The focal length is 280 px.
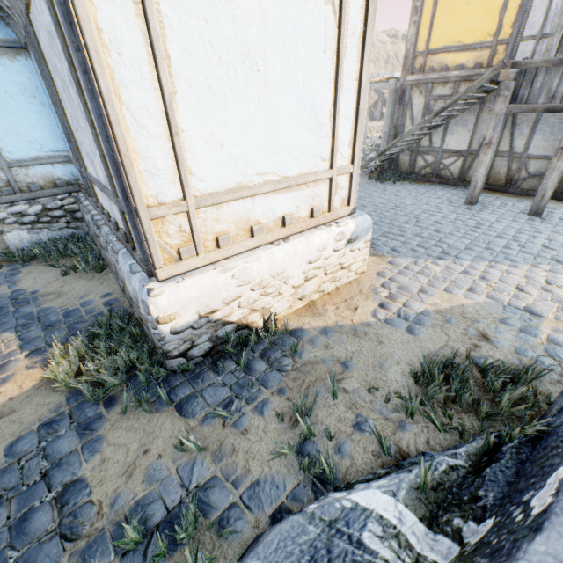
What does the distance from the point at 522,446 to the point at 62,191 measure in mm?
8030

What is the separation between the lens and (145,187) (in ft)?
7.90

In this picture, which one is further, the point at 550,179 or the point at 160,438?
the point at 550,179

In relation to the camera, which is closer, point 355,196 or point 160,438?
point 160,438

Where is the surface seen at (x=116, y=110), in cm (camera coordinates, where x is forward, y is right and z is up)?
(205, -120, 125)

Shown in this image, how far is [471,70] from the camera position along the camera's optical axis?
7855 millimetres

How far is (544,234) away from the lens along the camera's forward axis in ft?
19.0

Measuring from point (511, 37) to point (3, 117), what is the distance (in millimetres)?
11400

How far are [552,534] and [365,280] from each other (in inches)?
143

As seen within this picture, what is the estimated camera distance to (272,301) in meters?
3.58

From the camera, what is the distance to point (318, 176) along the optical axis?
3.55 metres

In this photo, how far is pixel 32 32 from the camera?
333 cm

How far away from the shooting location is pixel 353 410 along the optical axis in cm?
263

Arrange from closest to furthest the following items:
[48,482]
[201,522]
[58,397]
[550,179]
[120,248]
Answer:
[201,522] → [48,482] → [58,397] → [120,248] → [550,179]

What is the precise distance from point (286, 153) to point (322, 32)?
1186 mm

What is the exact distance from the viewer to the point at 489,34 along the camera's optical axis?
290 inches

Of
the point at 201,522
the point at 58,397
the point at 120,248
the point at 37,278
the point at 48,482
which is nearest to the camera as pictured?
the point at 201,522

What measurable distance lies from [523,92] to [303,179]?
630cm

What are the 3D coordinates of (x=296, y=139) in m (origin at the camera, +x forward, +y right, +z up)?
(3.17, 0.17, 1.60)

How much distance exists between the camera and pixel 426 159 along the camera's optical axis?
31.3 ft

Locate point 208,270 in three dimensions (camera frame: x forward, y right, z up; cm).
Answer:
(295, -77, 12)

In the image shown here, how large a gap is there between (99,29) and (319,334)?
10.9ft

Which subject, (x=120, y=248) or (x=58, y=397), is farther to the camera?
(x=120, y=248)
